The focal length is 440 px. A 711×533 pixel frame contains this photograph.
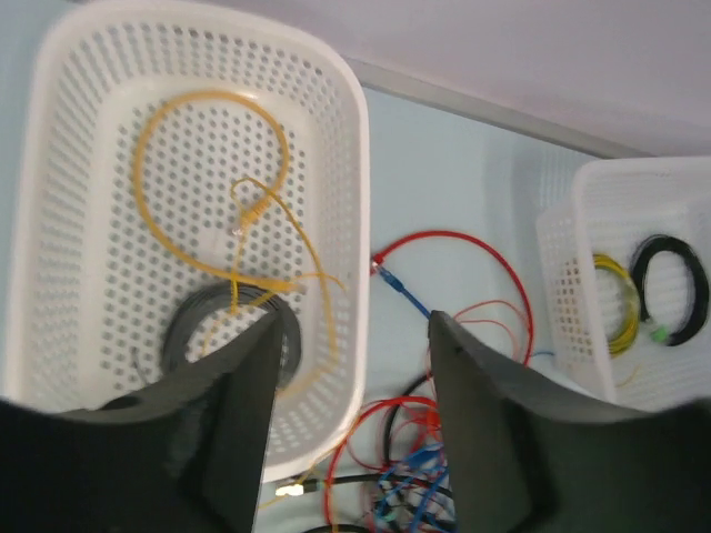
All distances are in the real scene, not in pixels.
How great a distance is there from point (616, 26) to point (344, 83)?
9.83 inches

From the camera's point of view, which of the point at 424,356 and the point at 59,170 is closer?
the point at 59,170

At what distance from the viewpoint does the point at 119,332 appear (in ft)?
1.192

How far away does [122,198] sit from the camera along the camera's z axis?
0.373 meters

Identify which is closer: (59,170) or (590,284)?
(59,170)

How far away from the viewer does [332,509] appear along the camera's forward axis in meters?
0.411

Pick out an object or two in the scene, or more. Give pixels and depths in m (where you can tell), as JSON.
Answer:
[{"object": "blue plug", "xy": [397, 287], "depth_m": 0.439}, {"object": "thin yellow cable", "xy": [292, 218]}, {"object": "black coil", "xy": [190, 334], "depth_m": 0.376}]

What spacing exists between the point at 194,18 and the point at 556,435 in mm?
385

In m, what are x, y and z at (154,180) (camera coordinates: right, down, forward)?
(-0.182, -0.079, 0.383)

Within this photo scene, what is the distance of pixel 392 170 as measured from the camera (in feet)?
1.533

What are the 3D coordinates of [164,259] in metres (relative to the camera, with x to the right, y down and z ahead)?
(-0.171, -0.009, 0.380)

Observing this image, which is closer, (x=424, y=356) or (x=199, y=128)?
(x=199, y=128)

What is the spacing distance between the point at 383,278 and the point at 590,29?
30.0cm

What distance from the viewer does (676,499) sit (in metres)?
0.043

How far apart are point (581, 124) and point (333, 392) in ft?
1.545

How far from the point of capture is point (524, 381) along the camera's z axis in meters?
0.086

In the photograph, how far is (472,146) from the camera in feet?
1.654

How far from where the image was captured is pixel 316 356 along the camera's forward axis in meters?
0.405
